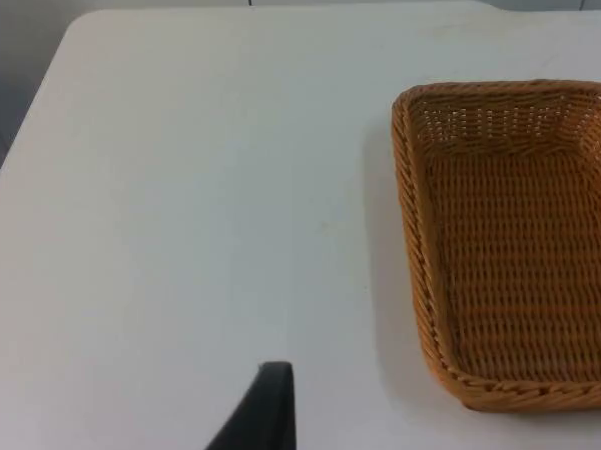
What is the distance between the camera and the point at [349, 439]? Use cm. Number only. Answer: 39.9
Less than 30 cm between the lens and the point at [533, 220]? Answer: no
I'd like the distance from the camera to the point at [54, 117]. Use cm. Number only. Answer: 63.8
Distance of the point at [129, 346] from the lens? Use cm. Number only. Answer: 45.3
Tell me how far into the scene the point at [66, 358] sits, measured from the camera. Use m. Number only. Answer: 0.449
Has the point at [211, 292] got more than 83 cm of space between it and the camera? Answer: no
